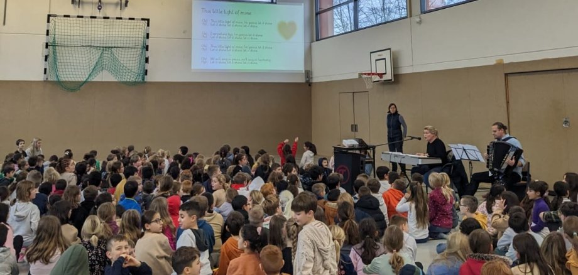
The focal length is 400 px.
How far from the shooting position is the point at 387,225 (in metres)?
4.27

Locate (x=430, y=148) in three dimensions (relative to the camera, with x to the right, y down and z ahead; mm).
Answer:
(2396, 186, 6785)

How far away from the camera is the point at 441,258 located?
8.63ft

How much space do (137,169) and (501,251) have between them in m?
5.20

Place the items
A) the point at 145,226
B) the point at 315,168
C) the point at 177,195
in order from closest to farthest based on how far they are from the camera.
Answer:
the point at 145,226, the point at 177,195, the point at 315,168

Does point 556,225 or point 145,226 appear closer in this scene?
point 145,226

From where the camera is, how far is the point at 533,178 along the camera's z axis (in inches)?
296

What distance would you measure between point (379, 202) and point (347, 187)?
111 inches

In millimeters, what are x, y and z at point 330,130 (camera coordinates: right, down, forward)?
(1224, -215, 11930)

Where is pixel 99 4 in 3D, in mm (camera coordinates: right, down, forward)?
(-5093, -3590, 10789)

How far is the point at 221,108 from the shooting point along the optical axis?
11.8 meters

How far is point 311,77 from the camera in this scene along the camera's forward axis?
491 inches

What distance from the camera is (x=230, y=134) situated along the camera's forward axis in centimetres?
1191

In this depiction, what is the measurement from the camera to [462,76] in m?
8.55

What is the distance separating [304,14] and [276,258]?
11.1 metres

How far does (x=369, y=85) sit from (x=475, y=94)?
8.99 feet

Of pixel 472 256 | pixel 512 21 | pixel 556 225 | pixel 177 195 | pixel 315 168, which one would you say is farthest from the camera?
pixel 512 21

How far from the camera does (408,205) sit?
14.4 ft

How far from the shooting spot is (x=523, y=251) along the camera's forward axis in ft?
7.72

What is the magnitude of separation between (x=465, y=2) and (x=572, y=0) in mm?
1999

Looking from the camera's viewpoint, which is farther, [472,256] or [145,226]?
[145,226]

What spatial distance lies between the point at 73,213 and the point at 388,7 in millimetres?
8832

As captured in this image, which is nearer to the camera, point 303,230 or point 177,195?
point 303,230
